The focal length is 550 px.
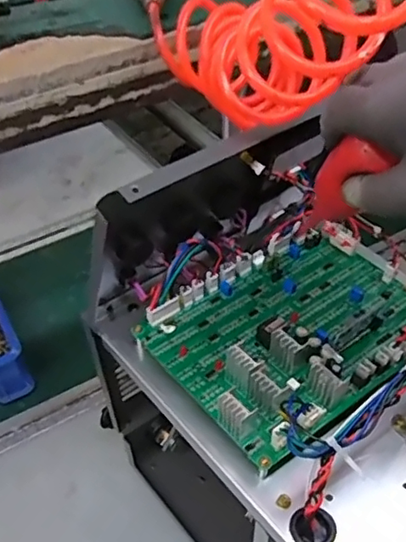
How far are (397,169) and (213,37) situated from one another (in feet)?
0.72

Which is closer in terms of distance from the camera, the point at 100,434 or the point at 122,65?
the point at 122,65

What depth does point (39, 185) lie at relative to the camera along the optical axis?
3.500 feet

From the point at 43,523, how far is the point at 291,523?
37.3 cm

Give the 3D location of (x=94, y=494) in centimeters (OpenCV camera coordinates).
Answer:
(-12.7, 26.3, 61.6)

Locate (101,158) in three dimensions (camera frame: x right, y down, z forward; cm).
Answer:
(-20.0, -21.1, 115.2)

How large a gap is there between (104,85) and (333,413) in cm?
34.6

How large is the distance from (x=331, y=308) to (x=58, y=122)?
0.957 ft

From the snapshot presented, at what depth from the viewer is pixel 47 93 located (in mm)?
497

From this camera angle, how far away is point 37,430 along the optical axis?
683mm

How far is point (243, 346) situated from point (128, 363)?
0.315 ft

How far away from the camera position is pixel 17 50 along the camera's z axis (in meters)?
0.52

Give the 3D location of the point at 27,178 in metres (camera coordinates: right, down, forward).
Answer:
(-0.324, -0.162, 1.071)

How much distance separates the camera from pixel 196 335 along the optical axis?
43.7cm

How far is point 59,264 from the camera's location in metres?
0.91

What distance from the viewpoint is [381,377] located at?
39.8cm

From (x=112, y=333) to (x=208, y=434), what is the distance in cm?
12.9

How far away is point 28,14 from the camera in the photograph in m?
0.57

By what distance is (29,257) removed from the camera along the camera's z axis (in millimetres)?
928
